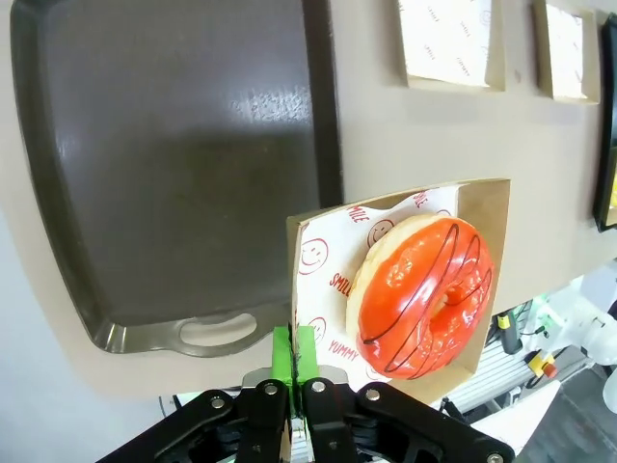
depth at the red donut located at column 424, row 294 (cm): 15.3
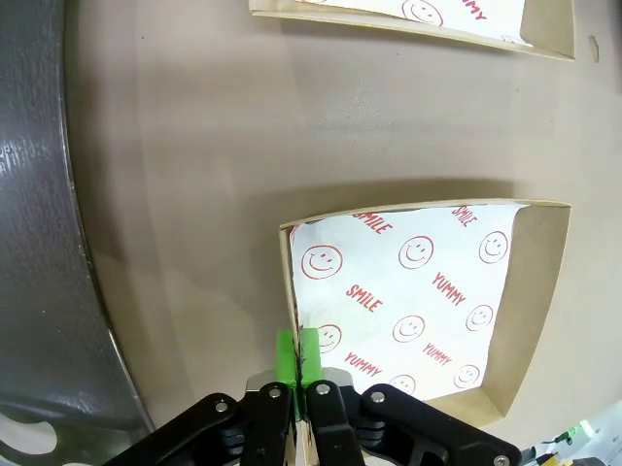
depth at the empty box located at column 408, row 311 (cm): 17.1
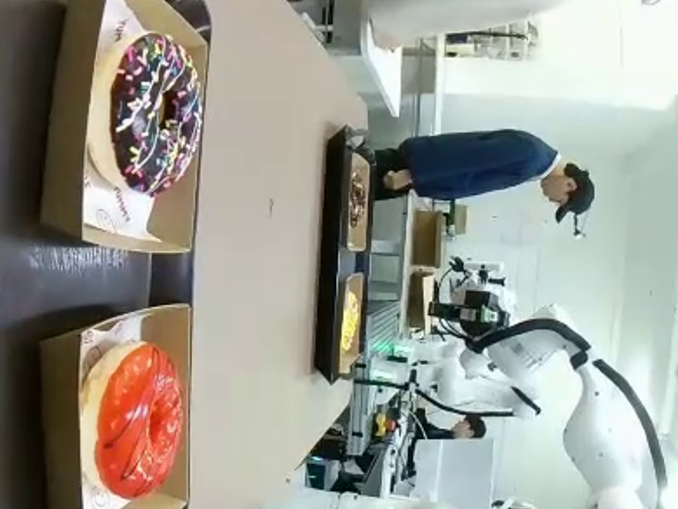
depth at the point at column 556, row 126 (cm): 462.7
